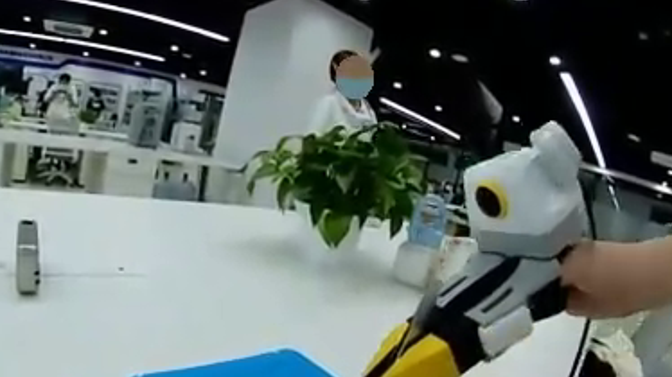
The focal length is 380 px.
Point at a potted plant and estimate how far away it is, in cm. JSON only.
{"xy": [353, 178], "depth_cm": 70.3}
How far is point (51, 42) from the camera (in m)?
4.38
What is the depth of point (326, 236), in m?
0.77
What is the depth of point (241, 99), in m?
3.47
